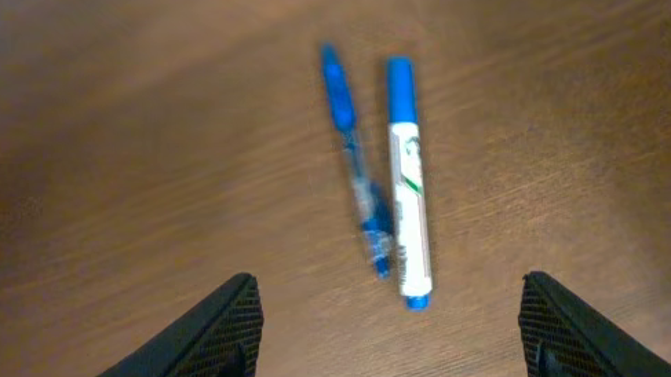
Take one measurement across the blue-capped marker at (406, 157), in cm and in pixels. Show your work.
True size ≈ 13.9 cm
Edge pixels: (399, 57), (418, 310)
Apparent size = √((418 − 399)² + (310 − 57)²) = 254 px
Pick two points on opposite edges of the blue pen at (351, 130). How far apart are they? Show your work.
True size ≈ 14.0 cm
Edge pixels: (328, 44), (389, 272)
Apparent size = √((389 − 328)² + (272 − 44)²) = 236 px
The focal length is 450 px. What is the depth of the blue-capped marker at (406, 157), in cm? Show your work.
Depth = focal length × true size ÷ apparent size = 450 × 13.9 ÷ 254 = 24.6 cm
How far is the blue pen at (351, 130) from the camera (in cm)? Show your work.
Depth = focal length × true size ÷ apparent size = 450 × 14.0 ÷ 236 = 26.7 cm
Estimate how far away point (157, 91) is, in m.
0.313
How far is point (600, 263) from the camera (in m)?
0.231
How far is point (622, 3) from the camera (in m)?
0.241
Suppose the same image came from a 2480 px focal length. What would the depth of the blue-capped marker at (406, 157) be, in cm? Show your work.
Depth = focal length × true size ÷ apparent size = 2480 × 13.9 ÷ 254 = 135.7 cm
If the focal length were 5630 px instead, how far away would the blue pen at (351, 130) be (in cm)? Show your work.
Depth = focal length × true size ÷ apparent size = 5630 × 14.0 ÷ 236 = 334.0 cm
